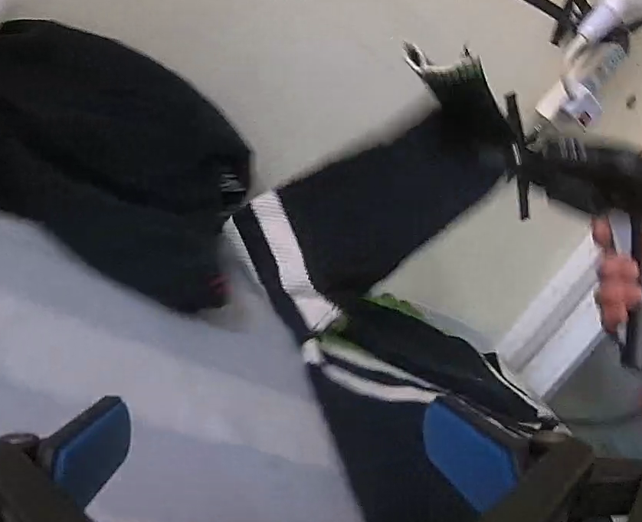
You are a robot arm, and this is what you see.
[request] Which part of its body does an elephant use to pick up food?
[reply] Its trunk
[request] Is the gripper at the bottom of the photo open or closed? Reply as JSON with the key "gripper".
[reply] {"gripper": "open"}
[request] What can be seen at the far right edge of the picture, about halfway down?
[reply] It is a person's hand gripping a black handle.
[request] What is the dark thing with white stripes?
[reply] It is a dark piece of clothing with white stripes.
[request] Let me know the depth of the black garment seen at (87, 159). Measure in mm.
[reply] Roughly 401 mm.
